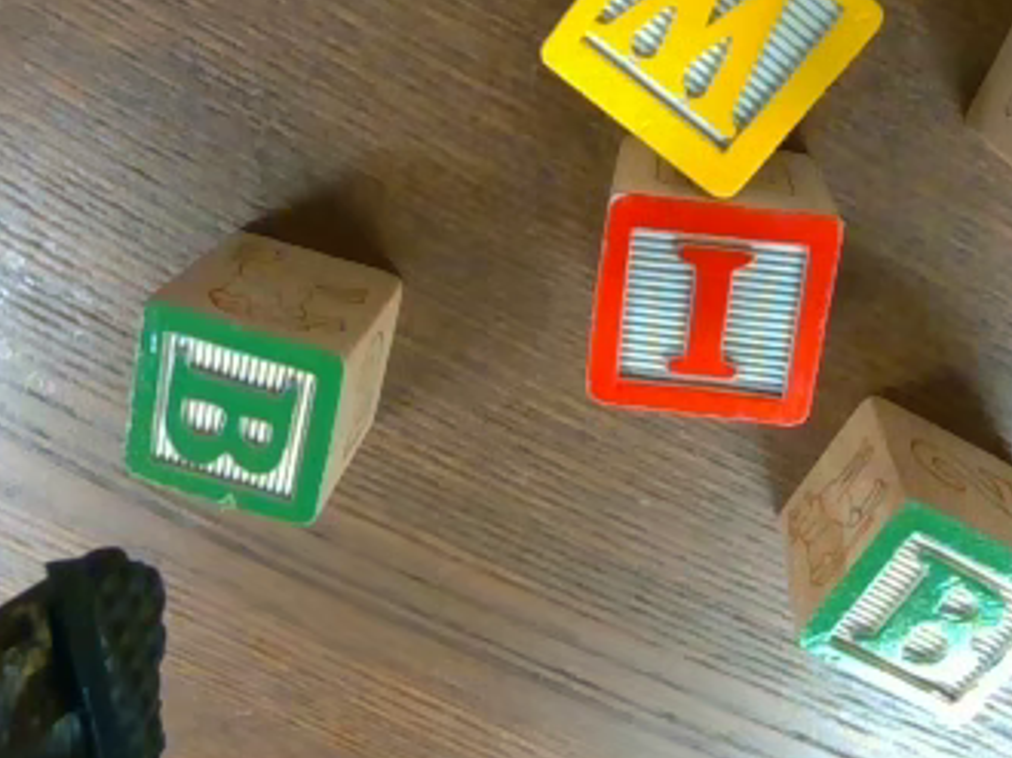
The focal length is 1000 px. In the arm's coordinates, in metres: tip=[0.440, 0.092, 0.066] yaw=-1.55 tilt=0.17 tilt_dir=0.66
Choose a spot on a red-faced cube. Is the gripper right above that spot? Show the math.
Red-faced cube: pixel (719, 265)
Spot straight below the gripper: (612, 400)
Offset right in the image ≈ 0.013 m
Offset up in the image ≈ 0.021 m
Image right, in the arm's axes = (cos(yaw), sin(yaw)) = (cos(-1.55), sin(-1.55)) = (0.021, -1.000)
Image up, in the arm's axes = (-sin(yaw), cos(yaw)) = (1.000, 0.021)
Move = offset right * image right + offset up * image up = 0.013 * (0.021, -1.000) + 0.021 * (1.000, 0.021) = (0.021, -0.013) m
Goal = tip + move = (0.440, 0.092) + (0.021, -0.013) = (0.461, 0.079) m
Distance to move = sqrt(0.021^2 + (-0.013)^2) = 0.025 m
Lined up (within 0.02 m)? 0.025 >= 0.02, so no
